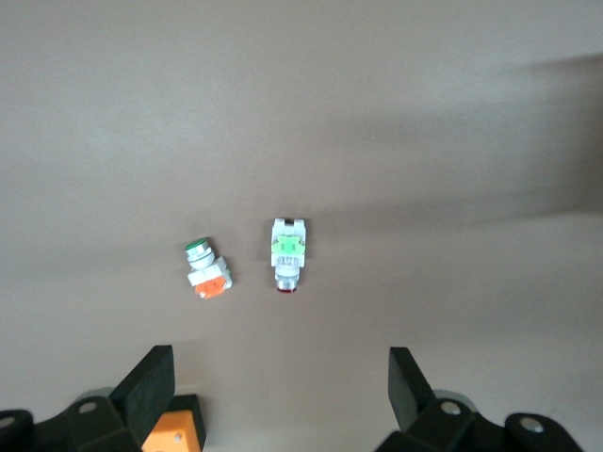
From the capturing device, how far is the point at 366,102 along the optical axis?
387 millimetres

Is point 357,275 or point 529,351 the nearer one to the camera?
point 357,275

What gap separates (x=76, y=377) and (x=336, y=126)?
450 millimetres

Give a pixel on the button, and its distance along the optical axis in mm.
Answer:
(288, 250), 401 mm

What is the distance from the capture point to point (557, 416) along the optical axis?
51.2 cm

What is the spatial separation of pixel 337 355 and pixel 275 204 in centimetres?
21.3

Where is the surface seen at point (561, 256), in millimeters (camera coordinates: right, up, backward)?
(315, -33, -445)

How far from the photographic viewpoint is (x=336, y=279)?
17.38 inches

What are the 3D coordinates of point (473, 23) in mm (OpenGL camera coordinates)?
(172, 212, -369)

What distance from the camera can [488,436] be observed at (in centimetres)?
10.1

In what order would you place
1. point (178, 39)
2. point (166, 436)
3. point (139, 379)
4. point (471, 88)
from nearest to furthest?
point (139, 379) → point (178, 39) → point (471, 88) → point (166, 436)

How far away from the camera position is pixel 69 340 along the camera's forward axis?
0.45 meters

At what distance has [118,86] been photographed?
37.2cm

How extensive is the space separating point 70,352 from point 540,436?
517mm

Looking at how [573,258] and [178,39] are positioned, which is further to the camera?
[573,258]

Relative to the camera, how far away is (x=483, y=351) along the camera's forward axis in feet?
1.57

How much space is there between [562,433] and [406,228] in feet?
1.12

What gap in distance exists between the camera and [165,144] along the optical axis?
0.39 metres
